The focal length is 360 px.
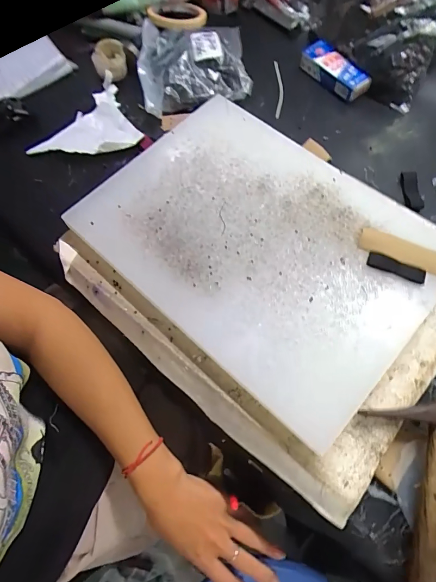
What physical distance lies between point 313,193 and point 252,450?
0.915ft

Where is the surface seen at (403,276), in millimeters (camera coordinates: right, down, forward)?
(185, -15, 357)

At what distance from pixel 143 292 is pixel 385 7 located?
0.483 m

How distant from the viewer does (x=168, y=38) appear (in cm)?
57.1

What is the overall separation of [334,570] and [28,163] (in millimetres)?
590

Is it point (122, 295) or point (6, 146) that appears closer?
point (122, 295)

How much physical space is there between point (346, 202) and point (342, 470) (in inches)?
10.75

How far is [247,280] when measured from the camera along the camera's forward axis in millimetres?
365

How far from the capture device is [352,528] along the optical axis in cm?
31.9

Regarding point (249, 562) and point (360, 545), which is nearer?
point (360, 545)

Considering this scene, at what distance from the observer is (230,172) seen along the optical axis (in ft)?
1.388

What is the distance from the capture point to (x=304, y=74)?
574 mm

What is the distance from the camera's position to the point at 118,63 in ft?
1.849

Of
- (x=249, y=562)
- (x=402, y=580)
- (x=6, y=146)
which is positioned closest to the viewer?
(x=402, y=580)

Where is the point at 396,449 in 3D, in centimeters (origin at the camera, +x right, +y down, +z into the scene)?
(16.5, 14.7, 33.1)

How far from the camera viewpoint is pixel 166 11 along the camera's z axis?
62.5cm

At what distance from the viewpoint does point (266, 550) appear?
0.374 m

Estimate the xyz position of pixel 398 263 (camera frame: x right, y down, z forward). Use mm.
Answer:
(182, -28, 360)

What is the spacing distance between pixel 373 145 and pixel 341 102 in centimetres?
9.4

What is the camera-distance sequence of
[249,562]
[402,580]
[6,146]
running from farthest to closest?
[6,146], [249,562], [402,580]

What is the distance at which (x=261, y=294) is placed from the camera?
35.8 cm

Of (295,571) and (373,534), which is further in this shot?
(295,571)

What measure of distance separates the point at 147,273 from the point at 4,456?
200 millimetres
